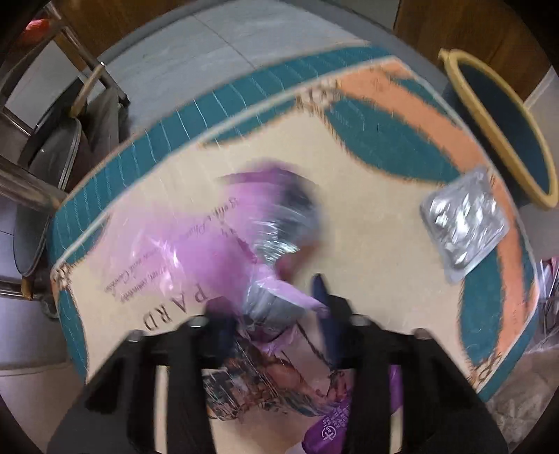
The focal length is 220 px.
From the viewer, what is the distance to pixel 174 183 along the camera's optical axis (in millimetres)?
152

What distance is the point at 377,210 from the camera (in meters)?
0.135

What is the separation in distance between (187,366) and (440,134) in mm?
238

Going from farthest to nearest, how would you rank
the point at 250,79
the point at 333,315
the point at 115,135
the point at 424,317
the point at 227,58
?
1. the point at 227,58
2. the point at 115,135
3. the point at 250,79
4. the point at 424,317
5. the point at 333,315

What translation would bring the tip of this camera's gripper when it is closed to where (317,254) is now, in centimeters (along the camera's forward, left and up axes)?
(0.3, -2.6, 1.9)

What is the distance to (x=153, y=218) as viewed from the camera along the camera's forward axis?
0.482 ft

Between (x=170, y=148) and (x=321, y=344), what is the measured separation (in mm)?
190

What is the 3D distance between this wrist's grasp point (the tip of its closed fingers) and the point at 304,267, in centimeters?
2.1

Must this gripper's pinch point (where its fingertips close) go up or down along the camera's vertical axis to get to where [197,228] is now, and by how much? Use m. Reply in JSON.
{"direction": "up", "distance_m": 0.035}

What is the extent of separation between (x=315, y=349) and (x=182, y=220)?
0.126 meters

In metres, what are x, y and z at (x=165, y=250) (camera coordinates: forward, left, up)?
(0.141, 0.080, -0.015)

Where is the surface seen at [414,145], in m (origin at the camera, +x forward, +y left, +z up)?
(0.142, -0.114, 0.070)

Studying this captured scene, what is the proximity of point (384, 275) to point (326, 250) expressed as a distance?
4.3 cm

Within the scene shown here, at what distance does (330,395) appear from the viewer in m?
0.109

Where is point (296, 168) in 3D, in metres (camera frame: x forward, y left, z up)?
(0.147, -0.014, 0.043)

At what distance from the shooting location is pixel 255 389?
0.373ft

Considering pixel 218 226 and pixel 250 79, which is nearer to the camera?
pixel 218 226

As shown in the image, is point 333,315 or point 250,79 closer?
point 333,315

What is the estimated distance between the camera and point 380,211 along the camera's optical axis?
0.442 feet

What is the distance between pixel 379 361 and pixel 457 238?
124 mm

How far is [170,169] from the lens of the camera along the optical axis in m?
0.155

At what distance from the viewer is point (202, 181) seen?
0.492 feet

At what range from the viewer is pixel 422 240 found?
4.99 inches

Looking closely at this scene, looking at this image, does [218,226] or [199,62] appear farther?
[199,62]

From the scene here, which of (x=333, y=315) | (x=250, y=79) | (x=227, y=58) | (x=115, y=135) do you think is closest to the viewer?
(x=333, y=315)

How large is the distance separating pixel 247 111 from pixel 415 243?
0.545 feet

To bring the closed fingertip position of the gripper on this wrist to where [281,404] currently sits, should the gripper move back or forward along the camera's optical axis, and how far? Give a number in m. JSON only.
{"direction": "back", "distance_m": 0.021}
